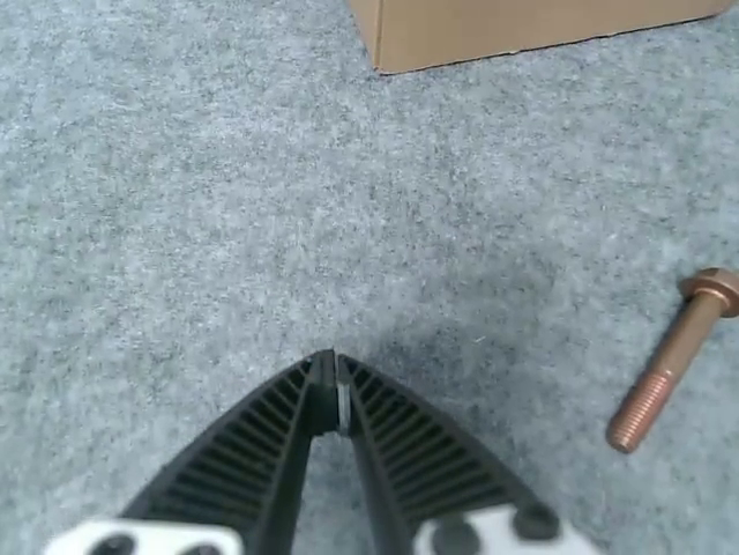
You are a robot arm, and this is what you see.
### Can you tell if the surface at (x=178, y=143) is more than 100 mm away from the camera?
Yep

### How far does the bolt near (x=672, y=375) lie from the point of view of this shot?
Roughly 172 mm

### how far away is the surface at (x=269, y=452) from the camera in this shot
Roughly 97 mm

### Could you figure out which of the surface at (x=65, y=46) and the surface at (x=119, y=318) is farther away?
The surface at (x=65, y=46)

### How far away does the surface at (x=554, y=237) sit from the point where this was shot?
Roughly 203 mm

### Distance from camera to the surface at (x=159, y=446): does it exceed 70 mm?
Yep

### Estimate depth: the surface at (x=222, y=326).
Roughly 180 mm

